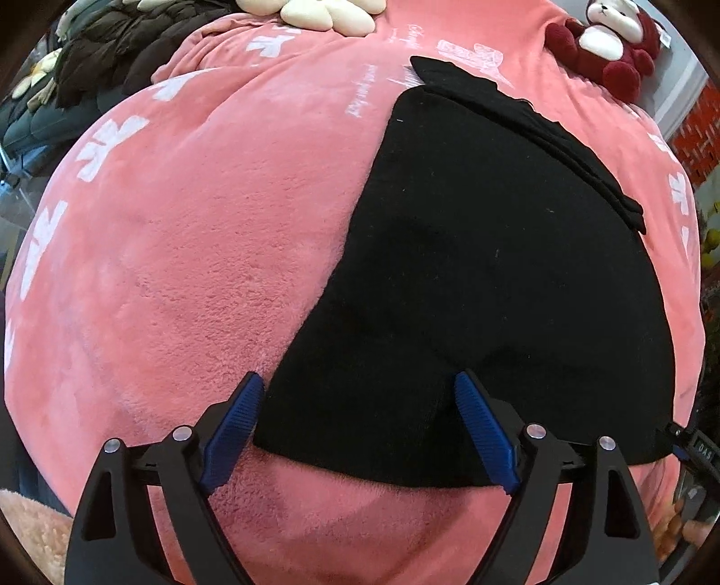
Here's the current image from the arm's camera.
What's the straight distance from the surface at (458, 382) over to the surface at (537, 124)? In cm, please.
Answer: Just about 35.8 cm.
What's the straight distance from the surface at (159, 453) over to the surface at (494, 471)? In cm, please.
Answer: Just about 9.9 cm.
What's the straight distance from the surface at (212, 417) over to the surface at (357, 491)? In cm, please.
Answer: Just about 6.8 cm.
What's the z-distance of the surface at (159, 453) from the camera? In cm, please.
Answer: Estimated at 5.4 cm.
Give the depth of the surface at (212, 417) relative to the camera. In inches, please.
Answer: Looks like 3.0 in.
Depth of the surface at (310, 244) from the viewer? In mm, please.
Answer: It's roughly 139 mm from the lens.
